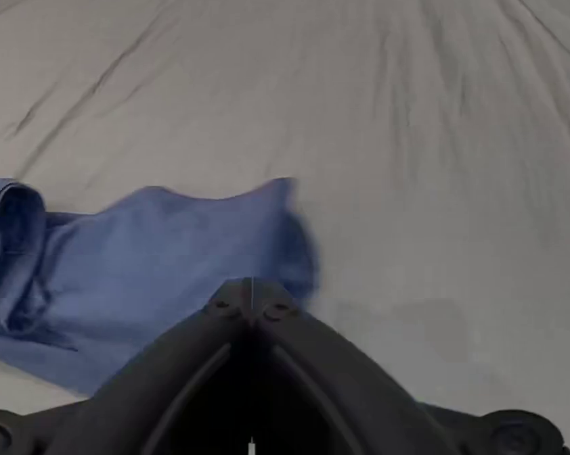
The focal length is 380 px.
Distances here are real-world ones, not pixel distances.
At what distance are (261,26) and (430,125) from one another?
0.856 ft

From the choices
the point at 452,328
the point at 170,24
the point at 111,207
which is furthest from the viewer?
the point at 170,24

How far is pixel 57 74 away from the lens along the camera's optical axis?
1.633 feet

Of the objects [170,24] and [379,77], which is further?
[170,24]

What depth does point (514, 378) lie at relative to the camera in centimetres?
22.0

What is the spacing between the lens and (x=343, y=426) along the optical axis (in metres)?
0.07

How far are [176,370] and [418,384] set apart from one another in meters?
0.21

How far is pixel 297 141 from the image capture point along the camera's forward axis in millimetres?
344

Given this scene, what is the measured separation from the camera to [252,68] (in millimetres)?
404

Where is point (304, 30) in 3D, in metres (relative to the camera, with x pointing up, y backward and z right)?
(0.236, -0.421, 0.027)

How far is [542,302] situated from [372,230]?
0.14 metres

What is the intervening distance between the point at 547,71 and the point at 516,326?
10.26 inches

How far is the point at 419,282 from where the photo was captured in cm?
26.6

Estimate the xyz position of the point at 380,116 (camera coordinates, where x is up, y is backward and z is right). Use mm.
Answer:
(98, -337, 89)

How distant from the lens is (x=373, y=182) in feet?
1.02

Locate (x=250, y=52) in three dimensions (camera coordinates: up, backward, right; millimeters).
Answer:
(206, -420, -40)

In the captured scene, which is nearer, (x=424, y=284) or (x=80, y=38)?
(x=424, y=284)

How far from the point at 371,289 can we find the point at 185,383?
0.701 ft

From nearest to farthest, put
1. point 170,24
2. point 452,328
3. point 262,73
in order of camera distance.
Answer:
point 452,328 → point 262,73 → point 170,24

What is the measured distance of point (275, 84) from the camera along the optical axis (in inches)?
15.16

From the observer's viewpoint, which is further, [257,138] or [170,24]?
[170,24]

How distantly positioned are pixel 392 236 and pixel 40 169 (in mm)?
394

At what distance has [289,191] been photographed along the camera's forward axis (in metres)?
0.32
